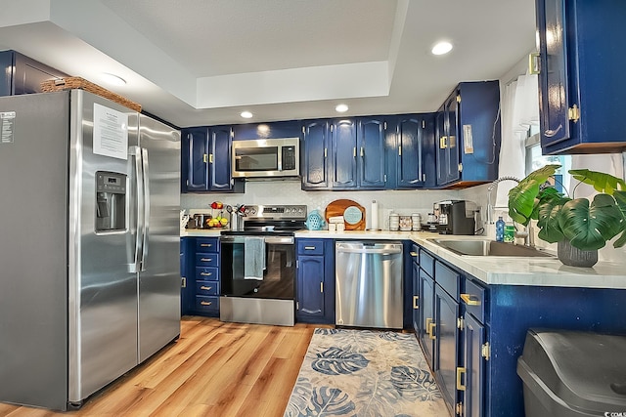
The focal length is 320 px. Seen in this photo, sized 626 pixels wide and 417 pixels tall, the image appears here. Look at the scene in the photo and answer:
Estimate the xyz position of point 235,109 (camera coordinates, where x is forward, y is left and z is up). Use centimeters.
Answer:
(327, 80, 101)

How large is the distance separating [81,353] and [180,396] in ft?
2.01

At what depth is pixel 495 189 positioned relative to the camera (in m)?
2.60

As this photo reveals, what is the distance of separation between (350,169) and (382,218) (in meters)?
0.70

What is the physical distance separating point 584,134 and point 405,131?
7.82ft

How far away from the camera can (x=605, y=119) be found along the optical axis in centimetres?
112

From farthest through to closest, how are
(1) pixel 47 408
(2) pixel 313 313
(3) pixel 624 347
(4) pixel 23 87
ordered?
(2) pixel 313 313 → (4) pixel 23 87 → (1) pixel 47 408 → (3) pixel 624 347

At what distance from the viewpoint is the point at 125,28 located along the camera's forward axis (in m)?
2.32

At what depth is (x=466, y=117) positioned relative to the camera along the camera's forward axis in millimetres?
2566

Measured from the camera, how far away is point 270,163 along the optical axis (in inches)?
141

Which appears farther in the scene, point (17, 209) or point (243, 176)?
point (243, 176)

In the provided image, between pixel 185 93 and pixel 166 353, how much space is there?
2319mm

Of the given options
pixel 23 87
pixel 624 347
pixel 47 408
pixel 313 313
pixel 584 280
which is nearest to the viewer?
pixel 624 347

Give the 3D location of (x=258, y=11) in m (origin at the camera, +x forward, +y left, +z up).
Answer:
(2.17, 0.37, 1.34)

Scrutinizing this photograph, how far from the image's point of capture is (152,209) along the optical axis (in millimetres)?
2320

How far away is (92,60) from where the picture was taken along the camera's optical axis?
2.20 meters

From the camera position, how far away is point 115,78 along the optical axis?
2500mm

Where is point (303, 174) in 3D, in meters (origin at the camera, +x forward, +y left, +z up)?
(3.56, 0.10, 0.38)

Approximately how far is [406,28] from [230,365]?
2.52 m

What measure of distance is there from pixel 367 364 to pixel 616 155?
1910 millimetres

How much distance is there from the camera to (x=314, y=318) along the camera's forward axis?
3182mm

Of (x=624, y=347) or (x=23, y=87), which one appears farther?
(x=23, y=87)

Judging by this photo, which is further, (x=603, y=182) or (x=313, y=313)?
(x=313, y=313)
